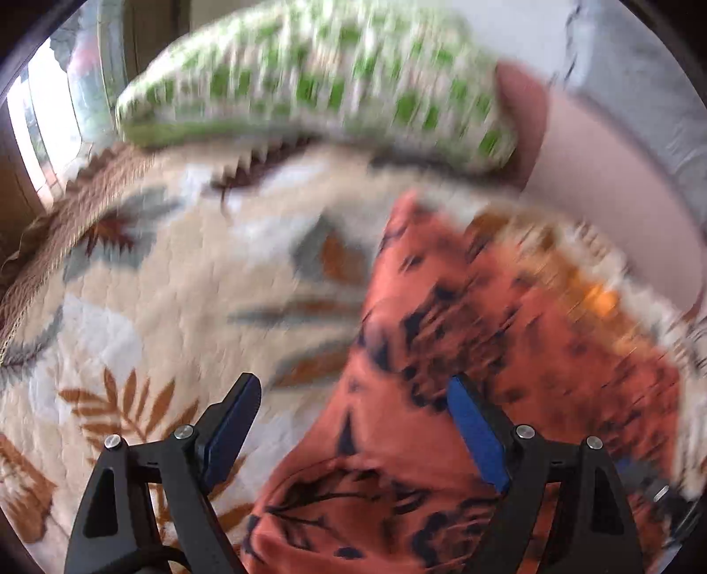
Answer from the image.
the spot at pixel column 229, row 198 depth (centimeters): 21
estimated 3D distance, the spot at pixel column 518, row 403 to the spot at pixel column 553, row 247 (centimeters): 22
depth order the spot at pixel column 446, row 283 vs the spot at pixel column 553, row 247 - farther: spot at pixel column 553, row 247
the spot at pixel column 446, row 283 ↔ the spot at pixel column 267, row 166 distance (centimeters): 21
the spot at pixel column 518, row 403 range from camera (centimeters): 13
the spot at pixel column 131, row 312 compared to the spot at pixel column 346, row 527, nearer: spot at pixel column 346, row 527
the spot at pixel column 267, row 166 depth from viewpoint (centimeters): 24
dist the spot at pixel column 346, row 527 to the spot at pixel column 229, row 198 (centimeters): 25
